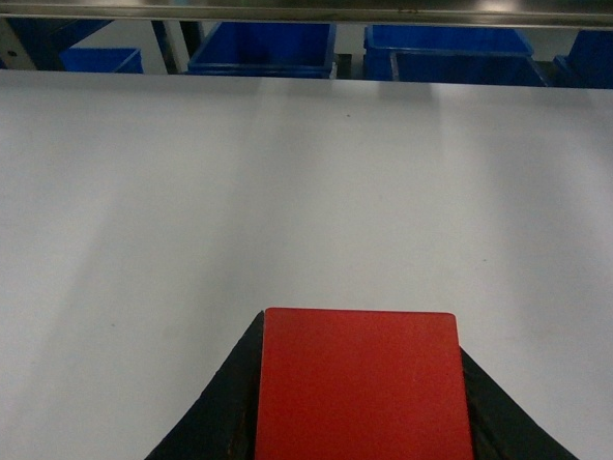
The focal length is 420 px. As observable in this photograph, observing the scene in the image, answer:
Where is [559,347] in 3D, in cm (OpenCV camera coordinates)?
(17.1, 8.0, 27.8)

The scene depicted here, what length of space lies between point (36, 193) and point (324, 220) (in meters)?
0.267

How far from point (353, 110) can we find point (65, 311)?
1.054 feet

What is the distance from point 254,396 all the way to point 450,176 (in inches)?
13.52

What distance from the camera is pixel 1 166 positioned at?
1.322 feet

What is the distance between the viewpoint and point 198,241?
0.339 metres

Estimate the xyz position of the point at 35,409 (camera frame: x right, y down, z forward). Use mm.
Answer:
(-172, 114, 261)

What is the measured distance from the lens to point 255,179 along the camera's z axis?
37.9 cm

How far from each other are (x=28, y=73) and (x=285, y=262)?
423 millimetres

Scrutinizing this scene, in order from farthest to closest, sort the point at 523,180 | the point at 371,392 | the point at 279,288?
the point at 523,180 → the point at 279,288 → the point at 371,392

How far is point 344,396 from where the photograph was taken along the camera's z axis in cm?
6.9

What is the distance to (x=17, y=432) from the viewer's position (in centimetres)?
25.3

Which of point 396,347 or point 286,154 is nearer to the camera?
point 396,347

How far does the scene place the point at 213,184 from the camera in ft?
1.237

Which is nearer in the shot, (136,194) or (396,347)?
(396,347)

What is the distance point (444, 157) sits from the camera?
390 millimetres

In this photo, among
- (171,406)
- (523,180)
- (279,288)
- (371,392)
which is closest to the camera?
(371,392)

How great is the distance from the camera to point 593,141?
0.402m

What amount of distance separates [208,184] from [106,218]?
0.092 metres

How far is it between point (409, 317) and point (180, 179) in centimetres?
34.2

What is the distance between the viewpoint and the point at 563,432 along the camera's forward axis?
24.5cm

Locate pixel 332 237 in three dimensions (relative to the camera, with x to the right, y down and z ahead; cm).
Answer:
(2.2, 0.7, 33.7)

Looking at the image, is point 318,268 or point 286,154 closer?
point 318,268
